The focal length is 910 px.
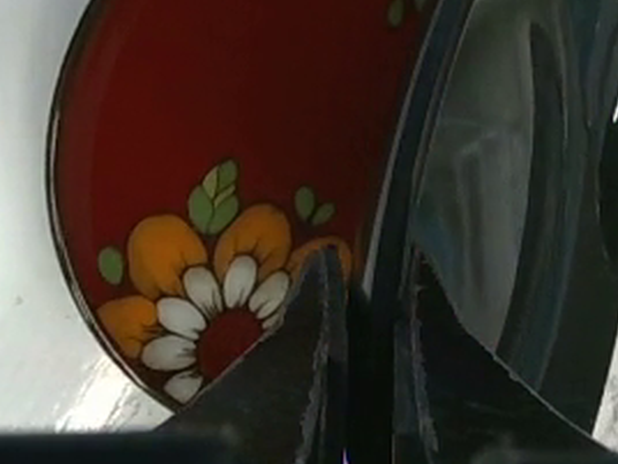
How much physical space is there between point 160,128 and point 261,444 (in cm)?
14.6

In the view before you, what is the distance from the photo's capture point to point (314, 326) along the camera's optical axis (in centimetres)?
10.9

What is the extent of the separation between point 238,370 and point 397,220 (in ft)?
0.109

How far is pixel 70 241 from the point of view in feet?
0.702

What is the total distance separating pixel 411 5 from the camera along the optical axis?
22.7 cm

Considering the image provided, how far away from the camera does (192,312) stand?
0.758ft

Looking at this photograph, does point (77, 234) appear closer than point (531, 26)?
No

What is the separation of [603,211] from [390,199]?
11.3cm

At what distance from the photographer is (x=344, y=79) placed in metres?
0.228

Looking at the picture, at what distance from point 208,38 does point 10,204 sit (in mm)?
60

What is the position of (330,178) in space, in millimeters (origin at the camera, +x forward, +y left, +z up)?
(234, -6, 14)

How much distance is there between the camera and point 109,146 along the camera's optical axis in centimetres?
21.1

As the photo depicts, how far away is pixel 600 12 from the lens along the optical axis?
0.193 metres

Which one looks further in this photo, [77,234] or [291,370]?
[77,234]

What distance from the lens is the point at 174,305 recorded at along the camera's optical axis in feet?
0.748

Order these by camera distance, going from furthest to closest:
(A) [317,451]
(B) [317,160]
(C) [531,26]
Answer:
(B) [317,160]
(C) [531,26]
(A) [317,451]

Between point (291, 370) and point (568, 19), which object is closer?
point (291, 370)

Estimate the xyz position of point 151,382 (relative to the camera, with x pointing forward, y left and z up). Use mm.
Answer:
(227, 38, -36)

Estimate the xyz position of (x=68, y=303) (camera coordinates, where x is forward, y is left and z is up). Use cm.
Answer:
(23.0, 5.9, -1.7)

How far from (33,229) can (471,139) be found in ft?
0.363

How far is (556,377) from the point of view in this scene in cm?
20.6

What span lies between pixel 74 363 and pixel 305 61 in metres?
0.095

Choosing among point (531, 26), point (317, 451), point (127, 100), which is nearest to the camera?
point (317, 451)
